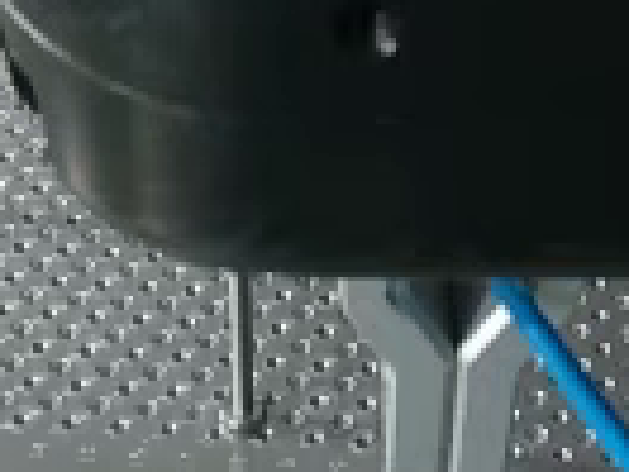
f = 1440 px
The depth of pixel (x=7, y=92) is 0.744 m.
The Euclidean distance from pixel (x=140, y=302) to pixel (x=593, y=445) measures 0.205 m.
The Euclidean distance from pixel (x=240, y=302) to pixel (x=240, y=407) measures 0.045 m.
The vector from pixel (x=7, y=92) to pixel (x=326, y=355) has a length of 0.239 m.
